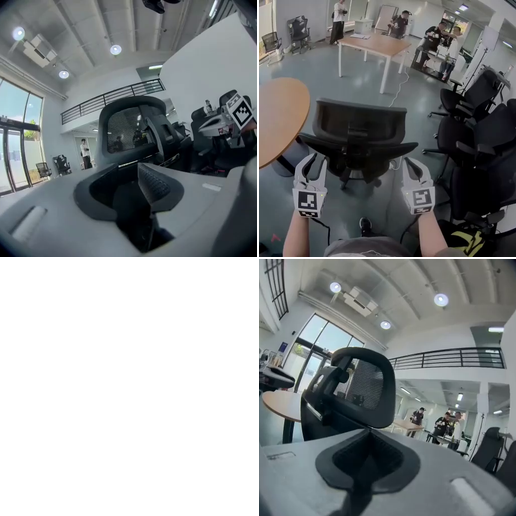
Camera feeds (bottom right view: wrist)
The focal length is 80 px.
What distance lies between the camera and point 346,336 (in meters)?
4.008

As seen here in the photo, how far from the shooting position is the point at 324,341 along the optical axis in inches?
124.86

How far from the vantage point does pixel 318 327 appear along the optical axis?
108.80 inches

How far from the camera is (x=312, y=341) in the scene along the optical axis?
2742 mm

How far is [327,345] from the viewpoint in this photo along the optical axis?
10.901ft

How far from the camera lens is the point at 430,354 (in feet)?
10.798

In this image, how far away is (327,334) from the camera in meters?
3.235

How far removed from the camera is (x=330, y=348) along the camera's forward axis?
3490 mm
